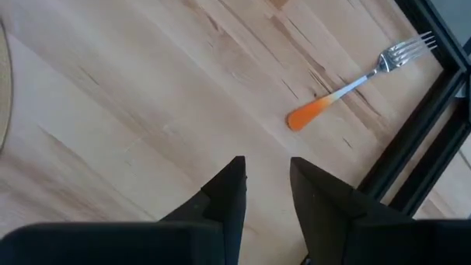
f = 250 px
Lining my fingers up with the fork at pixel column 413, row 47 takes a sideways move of 0.20 m right.
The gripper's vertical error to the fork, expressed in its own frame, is 0.04 m up.
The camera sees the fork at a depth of 0.32 m.
